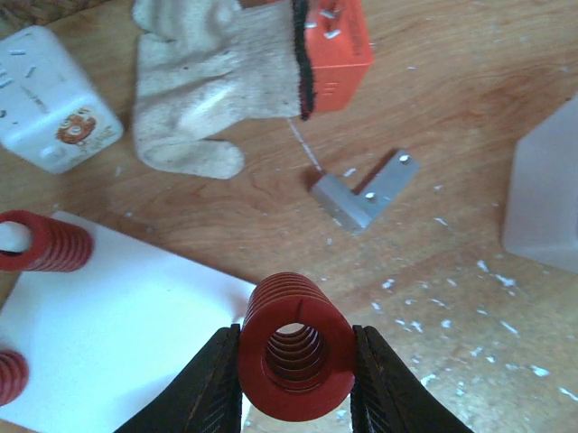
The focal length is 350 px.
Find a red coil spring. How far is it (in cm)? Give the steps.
Pixel: (60, 248)
Opposite edges: (46, 216), (46, 271)
Span in pixels = 271 - 216 = 55 px
True span ≈ 2.8 cm
Depth = focal length * true span / span in pixels = 350 * 2.8 / 55 = 17.8 cm
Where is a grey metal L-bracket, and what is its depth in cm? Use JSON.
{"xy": [354, 211], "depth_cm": 23.4}
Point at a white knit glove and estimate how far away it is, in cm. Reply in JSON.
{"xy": [219, 67], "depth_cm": 21.5}
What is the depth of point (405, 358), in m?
0.239
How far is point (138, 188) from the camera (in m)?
0.244
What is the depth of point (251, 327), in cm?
8.4
